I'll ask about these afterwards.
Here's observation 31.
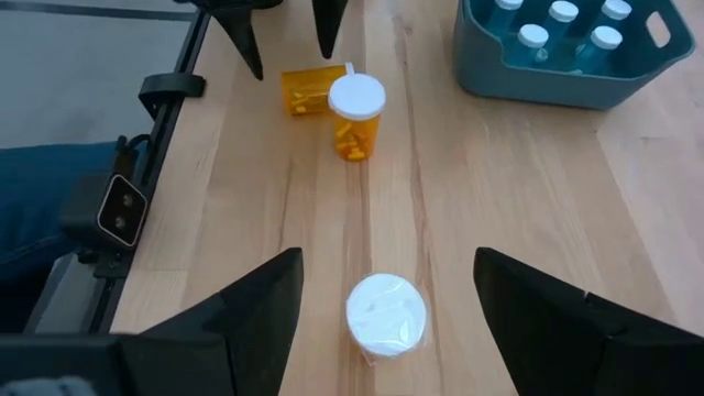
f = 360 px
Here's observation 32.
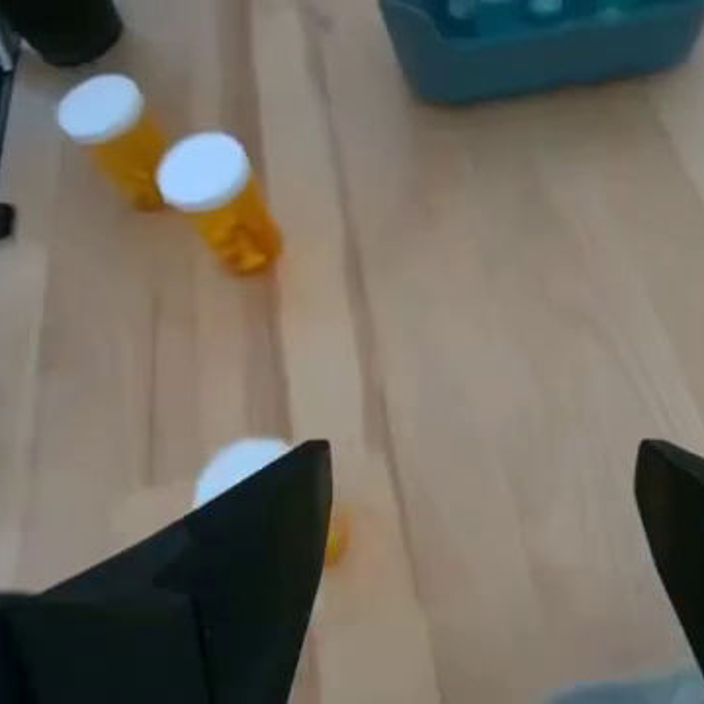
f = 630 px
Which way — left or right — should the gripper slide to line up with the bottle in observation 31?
right
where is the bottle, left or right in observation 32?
left
